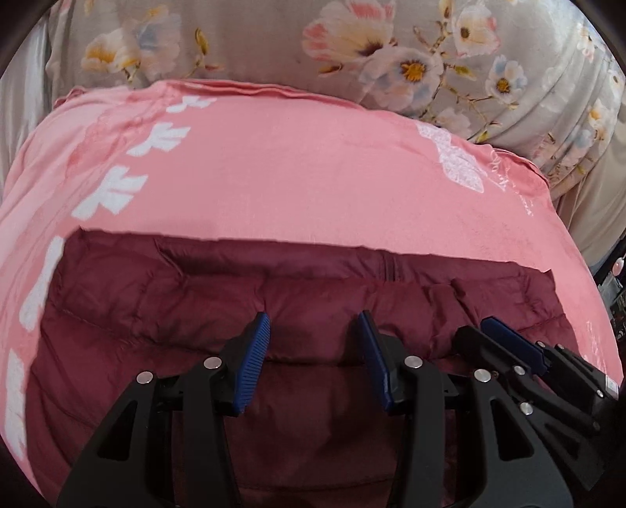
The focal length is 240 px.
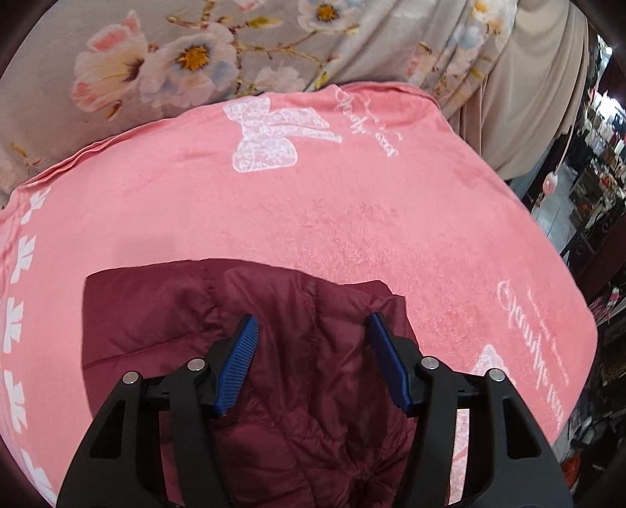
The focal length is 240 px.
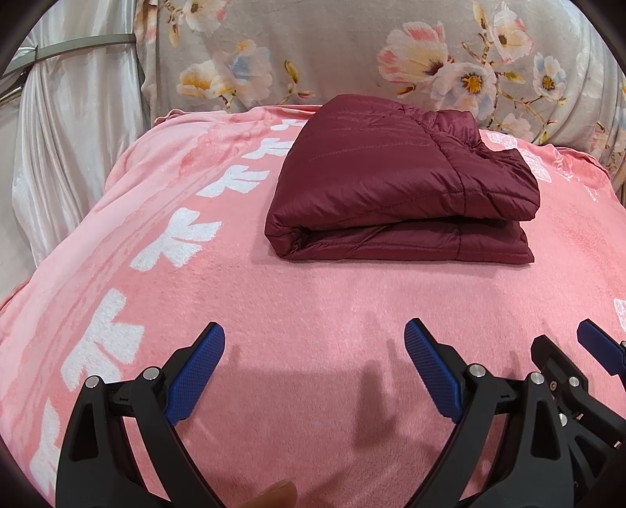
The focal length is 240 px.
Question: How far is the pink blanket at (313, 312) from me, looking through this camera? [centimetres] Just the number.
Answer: 16.1

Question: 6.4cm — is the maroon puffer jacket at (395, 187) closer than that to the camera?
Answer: nope

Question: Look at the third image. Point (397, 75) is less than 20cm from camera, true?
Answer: nope

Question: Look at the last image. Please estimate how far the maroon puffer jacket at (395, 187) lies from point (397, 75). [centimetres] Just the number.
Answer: 49.5

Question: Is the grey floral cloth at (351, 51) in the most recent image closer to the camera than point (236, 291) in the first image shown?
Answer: nope

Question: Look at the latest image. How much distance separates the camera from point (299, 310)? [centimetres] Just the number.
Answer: 16.4

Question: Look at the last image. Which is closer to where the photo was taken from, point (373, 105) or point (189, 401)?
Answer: point (189, 401)

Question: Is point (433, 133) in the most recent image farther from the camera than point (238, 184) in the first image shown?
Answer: nope

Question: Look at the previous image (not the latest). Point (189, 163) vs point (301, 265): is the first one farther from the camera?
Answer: yep

